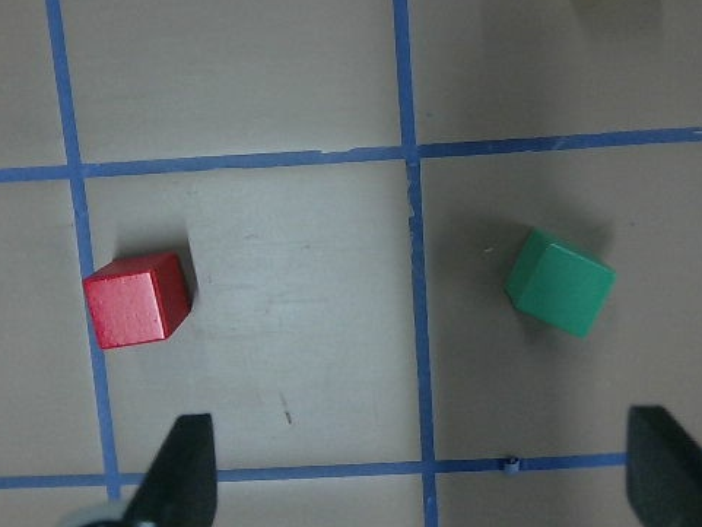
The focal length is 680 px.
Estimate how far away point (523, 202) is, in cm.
47.9
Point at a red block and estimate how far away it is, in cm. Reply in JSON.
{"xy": [136, 297], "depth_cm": 43.9}
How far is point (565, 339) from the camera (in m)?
0.49
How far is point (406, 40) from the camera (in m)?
0.46
